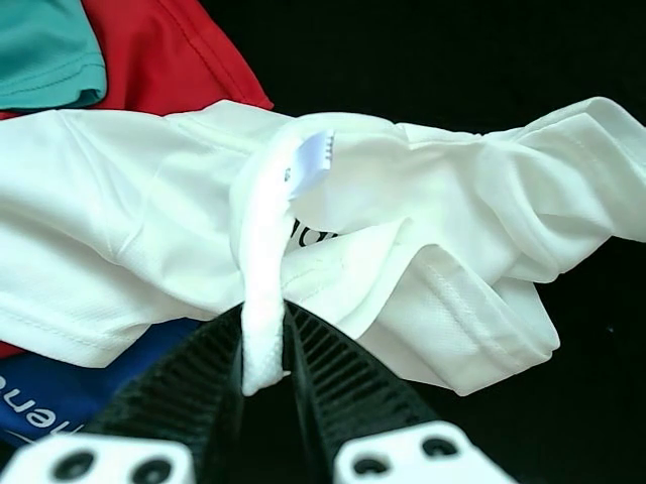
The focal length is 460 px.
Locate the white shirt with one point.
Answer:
[130,242]

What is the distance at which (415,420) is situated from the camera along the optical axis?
0.279 ft

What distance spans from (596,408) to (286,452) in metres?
0.168

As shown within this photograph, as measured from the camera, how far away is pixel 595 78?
9.16 inches

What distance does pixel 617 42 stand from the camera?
9.06 inches

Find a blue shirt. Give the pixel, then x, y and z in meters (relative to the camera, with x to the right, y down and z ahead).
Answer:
[61, 393], at (-0.125, 0.079, 0.230)

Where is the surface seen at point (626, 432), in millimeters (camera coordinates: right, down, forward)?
(164, 103, 239)

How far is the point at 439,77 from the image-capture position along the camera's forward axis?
24.4cm

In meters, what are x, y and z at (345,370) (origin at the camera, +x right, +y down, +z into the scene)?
(0.007, 0.028, 0.096)

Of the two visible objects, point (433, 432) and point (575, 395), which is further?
point (575, 395)

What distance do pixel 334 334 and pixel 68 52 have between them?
21.7cm

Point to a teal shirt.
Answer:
(41, 49)

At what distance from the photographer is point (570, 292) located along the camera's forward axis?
9.51 inches

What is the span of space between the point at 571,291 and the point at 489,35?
140 mm

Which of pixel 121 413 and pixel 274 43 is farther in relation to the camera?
pixel 274 43

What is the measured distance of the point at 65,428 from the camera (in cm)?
23.1

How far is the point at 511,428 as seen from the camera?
9.70 inches

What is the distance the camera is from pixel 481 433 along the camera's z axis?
24.8 centimetres

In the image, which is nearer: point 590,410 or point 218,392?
point 218,392

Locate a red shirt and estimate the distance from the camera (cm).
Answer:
(172, 61), 25.1 cm
